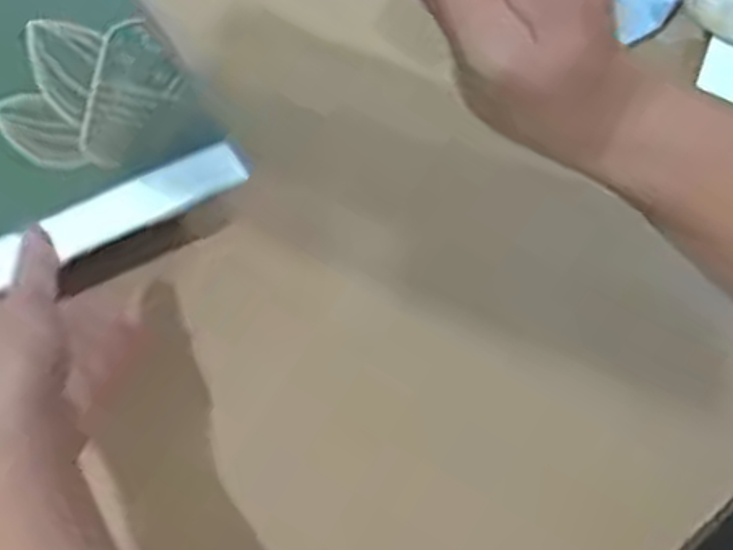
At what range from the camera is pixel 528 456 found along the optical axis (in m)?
0.623

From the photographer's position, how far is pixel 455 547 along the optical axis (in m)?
0.608

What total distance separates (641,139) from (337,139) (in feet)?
1.028

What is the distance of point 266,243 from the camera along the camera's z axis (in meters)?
0.643

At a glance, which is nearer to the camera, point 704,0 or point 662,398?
point 662,398

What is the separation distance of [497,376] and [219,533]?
173mm

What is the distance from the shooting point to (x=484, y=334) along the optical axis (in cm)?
62.6

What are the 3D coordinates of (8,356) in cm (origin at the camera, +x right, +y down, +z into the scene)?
(-15.3, 3.5, 48.1)

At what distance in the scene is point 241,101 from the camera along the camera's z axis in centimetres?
67.1

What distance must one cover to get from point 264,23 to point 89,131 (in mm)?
125

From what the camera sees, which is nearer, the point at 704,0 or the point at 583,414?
the point at 583,414

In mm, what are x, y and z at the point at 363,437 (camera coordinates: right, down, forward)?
(-2, 89, 617)

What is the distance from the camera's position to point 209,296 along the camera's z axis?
62.4cm

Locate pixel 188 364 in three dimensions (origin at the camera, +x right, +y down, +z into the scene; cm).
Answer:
(-9.7, 4.8, 61.1)

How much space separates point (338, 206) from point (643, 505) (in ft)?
0.804

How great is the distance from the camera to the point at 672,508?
61.1 centimetres

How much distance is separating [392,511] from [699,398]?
17.5 cm

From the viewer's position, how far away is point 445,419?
2.045 ft

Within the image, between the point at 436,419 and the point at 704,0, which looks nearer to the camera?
the point at 436,419

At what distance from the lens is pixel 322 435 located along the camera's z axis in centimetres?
61.3

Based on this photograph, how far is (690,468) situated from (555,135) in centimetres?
30.0
